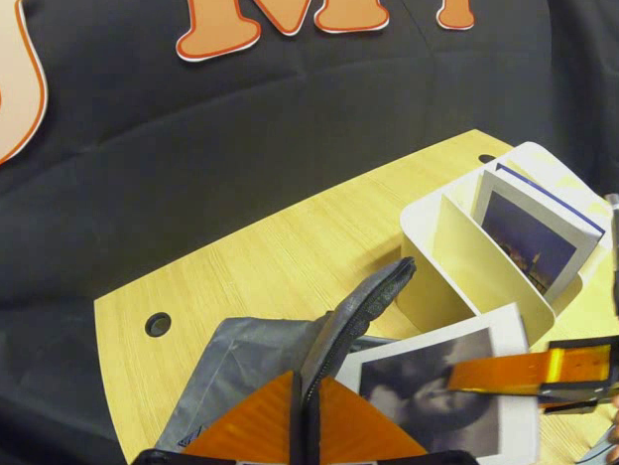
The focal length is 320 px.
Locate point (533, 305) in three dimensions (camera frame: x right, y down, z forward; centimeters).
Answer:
(28.0, 9.8, 31.3)

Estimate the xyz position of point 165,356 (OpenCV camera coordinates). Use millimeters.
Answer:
(-250, 242, 472)

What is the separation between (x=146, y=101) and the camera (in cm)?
37.1

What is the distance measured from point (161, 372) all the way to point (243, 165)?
0.441m

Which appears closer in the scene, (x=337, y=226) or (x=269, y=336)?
(x=269, y=336)

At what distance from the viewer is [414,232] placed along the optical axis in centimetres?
40.8

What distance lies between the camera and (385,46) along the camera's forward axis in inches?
19.93

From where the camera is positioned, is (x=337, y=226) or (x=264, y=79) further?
(x=337, y=226)

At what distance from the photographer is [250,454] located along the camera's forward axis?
7.2 centimetres

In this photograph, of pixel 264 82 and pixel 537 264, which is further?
pixel 264 82

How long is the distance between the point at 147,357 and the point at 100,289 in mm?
217

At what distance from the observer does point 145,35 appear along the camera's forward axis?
0.292 metres

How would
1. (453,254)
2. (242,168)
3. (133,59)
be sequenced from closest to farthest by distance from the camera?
(133,59), (453,254), (242,168)

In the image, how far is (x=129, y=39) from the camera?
0.284m

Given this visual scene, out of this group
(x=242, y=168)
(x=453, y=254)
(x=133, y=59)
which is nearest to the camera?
(x=133, y=59)

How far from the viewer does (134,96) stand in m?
0.353

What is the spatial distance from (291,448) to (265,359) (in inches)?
14.51

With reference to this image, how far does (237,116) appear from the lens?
474mm

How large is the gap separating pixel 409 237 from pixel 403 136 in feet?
1.565

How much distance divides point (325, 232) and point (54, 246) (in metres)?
0.532

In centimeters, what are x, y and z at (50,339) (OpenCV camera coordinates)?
(-63.7, 29.0, 54.2)

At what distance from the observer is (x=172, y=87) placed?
37.7cm

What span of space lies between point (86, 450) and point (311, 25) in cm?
115.2
